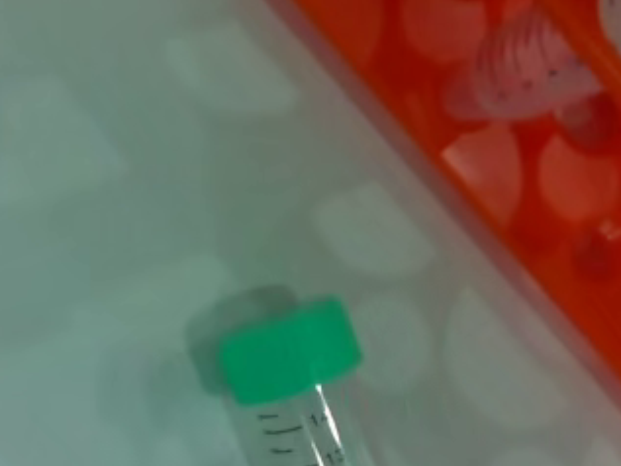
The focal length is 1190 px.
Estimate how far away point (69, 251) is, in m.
0.17
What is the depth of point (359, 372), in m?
0.18
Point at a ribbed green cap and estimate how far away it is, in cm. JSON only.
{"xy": [304, 347], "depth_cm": 16.7}
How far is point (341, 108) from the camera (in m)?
0.19
